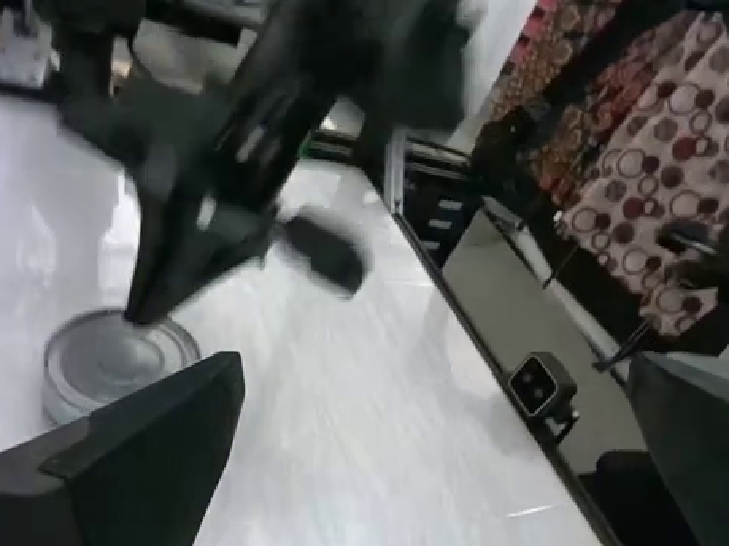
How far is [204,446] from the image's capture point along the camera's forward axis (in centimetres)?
8.9

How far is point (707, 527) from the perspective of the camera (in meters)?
0.081

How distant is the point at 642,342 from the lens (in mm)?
2110

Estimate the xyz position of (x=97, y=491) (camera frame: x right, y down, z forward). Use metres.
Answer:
(-0.032, 0.027, 0.063)

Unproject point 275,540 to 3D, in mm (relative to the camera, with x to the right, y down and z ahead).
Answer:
(-51, 154, 294)

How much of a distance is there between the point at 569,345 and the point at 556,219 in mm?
731

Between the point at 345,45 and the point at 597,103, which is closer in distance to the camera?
the point at 345,45

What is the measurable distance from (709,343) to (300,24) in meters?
2.142

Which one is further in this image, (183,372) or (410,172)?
(410,172)

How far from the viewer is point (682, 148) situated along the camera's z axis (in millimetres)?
2011

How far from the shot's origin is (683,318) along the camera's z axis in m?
1.969

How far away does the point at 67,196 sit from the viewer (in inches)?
18.01

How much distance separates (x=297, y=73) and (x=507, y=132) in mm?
654

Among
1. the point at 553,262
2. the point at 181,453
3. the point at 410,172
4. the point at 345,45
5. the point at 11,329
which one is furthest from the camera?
the point at 553,262

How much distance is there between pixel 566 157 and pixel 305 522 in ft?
8.706

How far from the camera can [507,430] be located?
442 millimetres

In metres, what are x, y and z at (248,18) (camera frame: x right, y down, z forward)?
(-0.201, -0.446, 0.917)

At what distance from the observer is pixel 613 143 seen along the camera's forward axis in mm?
2323

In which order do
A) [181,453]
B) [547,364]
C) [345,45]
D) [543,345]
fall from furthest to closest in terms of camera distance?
[543,345], [547,364], [345,45], [181,453]

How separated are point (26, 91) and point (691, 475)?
66.5cm

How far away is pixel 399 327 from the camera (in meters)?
0.498

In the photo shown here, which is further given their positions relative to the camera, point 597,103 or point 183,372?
point 597,103

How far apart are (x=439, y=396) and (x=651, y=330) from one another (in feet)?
6.567
